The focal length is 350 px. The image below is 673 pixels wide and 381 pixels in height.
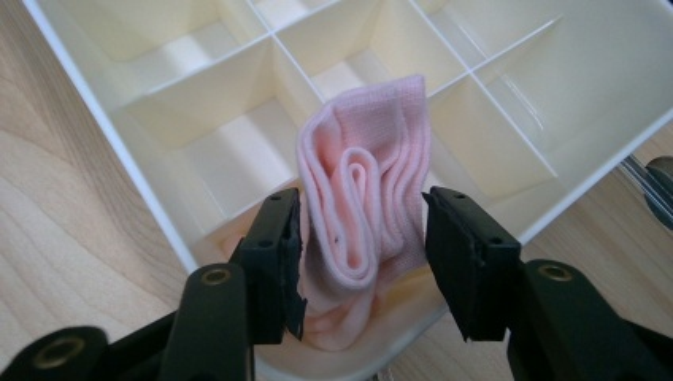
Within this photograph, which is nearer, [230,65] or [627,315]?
[230,65]

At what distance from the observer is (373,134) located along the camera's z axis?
0.100 metres

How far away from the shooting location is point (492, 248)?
66 mm

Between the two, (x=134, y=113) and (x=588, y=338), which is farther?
(x=134, y=113)

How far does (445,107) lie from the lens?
16.9cm

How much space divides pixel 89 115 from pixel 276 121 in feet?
0.308

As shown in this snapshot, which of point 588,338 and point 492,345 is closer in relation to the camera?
point 588,338

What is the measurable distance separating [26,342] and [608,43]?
0.280 metres

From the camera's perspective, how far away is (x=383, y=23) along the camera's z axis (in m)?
0.174

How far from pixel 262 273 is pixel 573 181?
0.359ft

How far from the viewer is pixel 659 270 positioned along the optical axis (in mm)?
188

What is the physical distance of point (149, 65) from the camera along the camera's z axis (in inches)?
7.05

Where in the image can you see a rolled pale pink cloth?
(365, 197)

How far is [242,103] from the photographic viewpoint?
0.554 feet

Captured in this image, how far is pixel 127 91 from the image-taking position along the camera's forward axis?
0.171 m

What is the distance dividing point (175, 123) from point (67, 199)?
0.216 feet

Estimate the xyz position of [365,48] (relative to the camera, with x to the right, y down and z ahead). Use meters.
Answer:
(0.017, -0.080, 0.195)

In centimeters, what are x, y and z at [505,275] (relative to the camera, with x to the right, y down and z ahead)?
(3.3, 1.7, 6.7)
